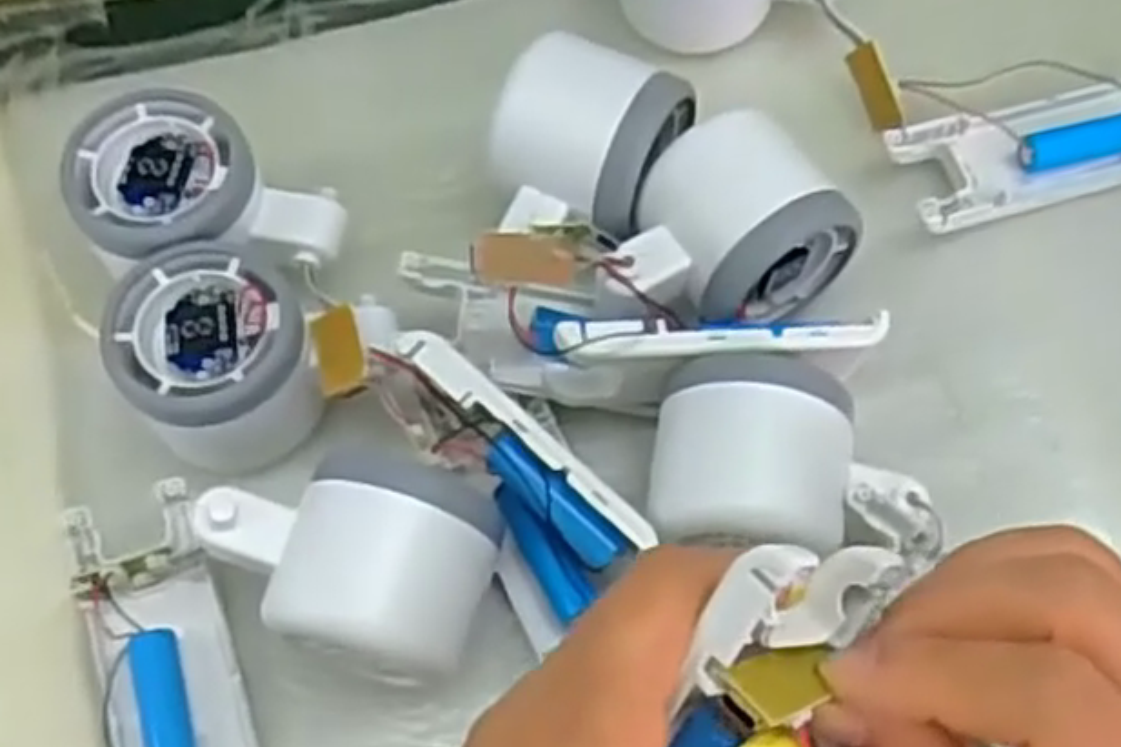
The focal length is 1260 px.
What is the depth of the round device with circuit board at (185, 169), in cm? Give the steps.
Edge pixels: (65, 201), (334, 192)
Physical size ~ 9.0 cm
Apparent size = sqrt((334 - 65)**2 + (201 - 192)**2) = 269 px
Distance from the camera = focal length * physical size / apparent size = 1260 * 9.0 / 269 = 42.2 cm
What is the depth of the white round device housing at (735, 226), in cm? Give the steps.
Edge pixels: (670, 144), (813, 300)
Physical size ~ 7.0 cm
Apparent size = sqrt((813 - 670)**2 + (300 - 144)**2) = 212 px
Distance from the camera = focal length * physical size / apparent size = 1260 * 7.0 / 212 = 41.6 cm
